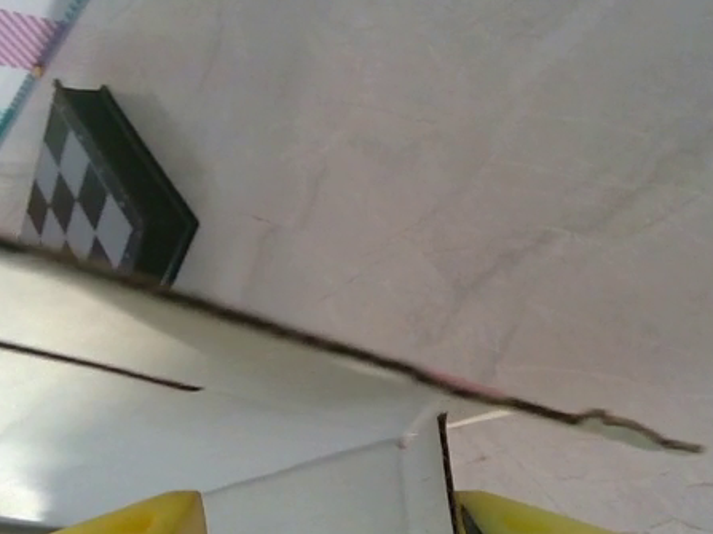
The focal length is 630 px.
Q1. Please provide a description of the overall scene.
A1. A pale, marble-patterned surface fills much of the view, with a dark-sided object bearing a black-and-white checkered face at the left. A large white, panel-like structure with a dark edge occupies the lower left and centre, and yellow gripper parts are visible along the bottom. A small part of a patterned item with pink stripes appears in the upper left corner.

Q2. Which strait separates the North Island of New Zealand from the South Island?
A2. Cook Strait separates the North Island from the South Island.

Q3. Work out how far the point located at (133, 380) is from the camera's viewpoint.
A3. 3.8 inches

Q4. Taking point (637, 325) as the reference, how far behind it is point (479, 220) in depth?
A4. 1.7 inches

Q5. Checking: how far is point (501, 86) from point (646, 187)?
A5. 3.0 inches

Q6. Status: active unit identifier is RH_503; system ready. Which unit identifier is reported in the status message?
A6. The identifier is RH_503.

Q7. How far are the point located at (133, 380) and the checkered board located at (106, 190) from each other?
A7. 15.5 inches

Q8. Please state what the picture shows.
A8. The picture shows a close view of a white panel-like structure with a dark edge, in front of a pale marbled surface on which a checkered object rests.

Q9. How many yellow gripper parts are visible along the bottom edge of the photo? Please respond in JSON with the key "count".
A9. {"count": 2}

